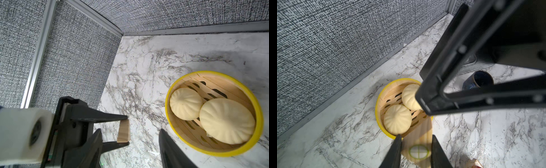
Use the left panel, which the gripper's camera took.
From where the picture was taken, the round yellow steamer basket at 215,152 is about 17.3 centimeters away.
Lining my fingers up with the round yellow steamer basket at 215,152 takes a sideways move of 15.8 centimeters to the right.
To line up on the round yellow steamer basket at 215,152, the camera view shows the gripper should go down.
